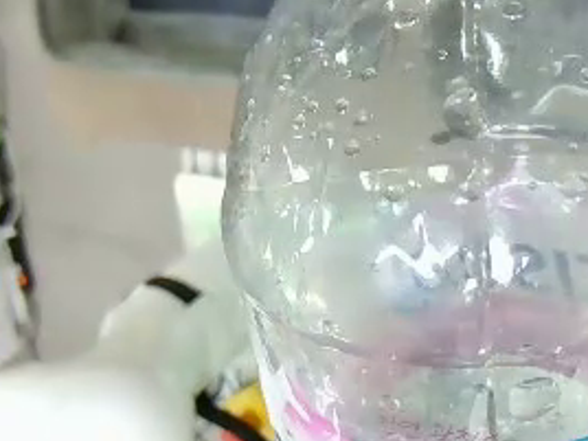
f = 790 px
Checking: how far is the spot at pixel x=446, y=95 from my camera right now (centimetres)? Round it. The spot at pixel x=446, y=95 sits about 7 cm away.
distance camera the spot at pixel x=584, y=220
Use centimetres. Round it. About 7 cm from the camera.
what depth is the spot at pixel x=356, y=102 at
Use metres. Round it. Close to 0.08 m.
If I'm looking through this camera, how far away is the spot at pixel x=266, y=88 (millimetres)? Roughly 87 mm.
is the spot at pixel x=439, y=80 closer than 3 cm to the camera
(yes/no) No
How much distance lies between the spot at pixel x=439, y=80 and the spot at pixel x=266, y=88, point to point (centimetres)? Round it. Straight line: 2 cm.
